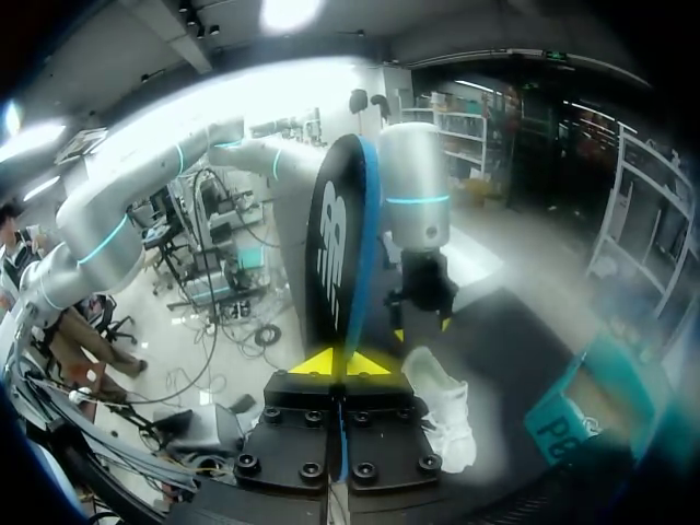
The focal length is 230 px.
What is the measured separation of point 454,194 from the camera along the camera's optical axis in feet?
9.362

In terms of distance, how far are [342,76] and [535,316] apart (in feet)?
16.275

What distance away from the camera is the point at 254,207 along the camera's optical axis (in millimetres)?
3548

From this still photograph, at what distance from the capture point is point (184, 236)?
303.8 cm

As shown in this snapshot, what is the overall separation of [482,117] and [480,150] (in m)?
0.567

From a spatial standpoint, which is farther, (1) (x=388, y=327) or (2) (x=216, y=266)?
(2) (x=216, y=266)

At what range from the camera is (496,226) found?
2.557 m

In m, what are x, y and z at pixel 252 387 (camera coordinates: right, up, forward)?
(-0.570, -0.768, 1.224)

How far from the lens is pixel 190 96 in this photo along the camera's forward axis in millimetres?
2641

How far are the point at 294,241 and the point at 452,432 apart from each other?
978mm

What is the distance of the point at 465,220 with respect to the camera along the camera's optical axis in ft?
9.080

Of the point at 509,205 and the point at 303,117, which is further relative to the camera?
the point at 509,205

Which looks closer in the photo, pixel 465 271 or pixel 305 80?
pixel 465 271

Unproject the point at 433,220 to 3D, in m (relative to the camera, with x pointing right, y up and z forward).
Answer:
(0.130, 0.064, 0.310)

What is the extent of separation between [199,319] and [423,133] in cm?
210.5

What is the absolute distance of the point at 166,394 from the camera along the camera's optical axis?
1.105 m

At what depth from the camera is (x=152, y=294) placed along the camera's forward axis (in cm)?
207.3
